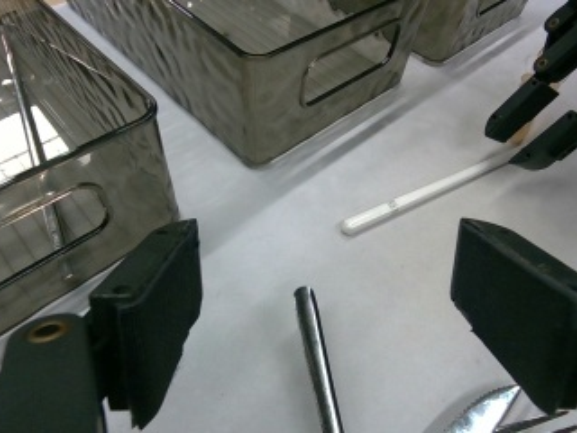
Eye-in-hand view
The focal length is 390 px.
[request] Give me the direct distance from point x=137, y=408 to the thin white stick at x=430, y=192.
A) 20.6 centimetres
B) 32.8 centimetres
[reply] A) 20.6 centimetres
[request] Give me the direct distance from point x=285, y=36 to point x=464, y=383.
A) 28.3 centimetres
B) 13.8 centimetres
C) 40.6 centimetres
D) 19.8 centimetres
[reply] A) 28.3 centimetres
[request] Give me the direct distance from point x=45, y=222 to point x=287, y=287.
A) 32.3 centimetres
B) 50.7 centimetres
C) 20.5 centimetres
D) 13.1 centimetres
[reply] D) 13.1 centimetres
